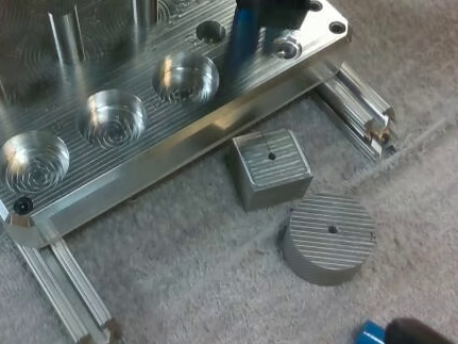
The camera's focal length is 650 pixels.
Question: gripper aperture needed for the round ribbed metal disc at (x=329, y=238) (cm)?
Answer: 4.8

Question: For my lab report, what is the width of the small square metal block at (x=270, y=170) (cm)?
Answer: 4.7

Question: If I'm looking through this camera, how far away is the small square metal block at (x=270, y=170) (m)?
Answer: 0.393

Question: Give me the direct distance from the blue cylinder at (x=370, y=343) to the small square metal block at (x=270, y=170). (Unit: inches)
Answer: 4.4

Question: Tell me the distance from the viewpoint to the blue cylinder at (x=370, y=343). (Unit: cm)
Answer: 35.8

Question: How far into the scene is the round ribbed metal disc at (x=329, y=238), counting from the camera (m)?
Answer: 0.373

